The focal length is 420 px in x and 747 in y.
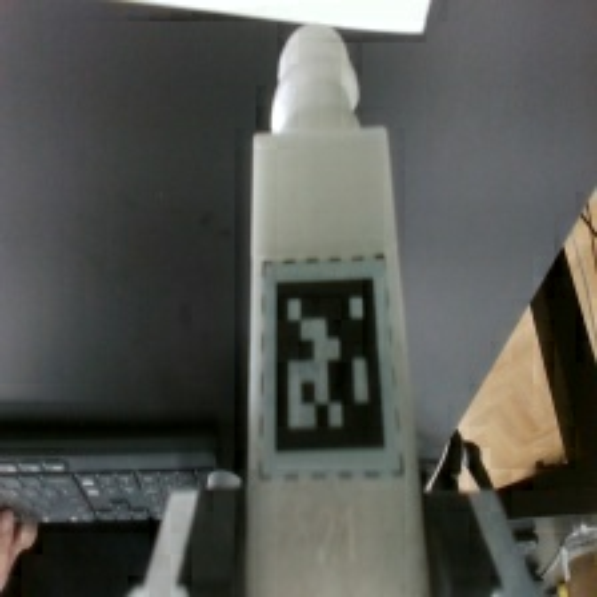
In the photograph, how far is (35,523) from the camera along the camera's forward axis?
19.28 inches

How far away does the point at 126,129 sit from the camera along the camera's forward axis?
238 mm

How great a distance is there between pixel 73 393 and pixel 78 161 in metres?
0.181

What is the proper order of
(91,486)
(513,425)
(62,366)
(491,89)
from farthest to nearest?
(513,425) → (91,486) → (62,366) → (491,89)

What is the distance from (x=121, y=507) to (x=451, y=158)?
41.4 centimetres

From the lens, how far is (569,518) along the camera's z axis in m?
0.711

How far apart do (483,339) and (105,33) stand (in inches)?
12.83

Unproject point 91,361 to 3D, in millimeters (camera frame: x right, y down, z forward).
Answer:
(-178, 32, 357)

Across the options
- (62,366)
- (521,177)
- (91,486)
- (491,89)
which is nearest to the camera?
(491,89)

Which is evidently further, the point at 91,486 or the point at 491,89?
the point at 91,486

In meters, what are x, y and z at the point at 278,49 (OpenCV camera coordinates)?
(-0.013, -0.071, 0.219)

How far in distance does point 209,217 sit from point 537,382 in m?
2.240

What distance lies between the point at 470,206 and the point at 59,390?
0.353m

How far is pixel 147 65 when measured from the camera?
0.218 meters

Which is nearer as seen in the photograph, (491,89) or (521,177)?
(491,89)

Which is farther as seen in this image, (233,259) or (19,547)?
(19,547)

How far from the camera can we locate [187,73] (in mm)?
222

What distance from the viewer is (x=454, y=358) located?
394 millimetres

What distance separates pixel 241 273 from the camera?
0.310m

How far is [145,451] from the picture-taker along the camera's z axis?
41.6cm

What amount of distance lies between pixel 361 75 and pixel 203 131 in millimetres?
91

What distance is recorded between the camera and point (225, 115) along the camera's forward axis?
237mm

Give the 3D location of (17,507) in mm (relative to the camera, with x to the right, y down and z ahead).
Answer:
(-307, 129, 452)
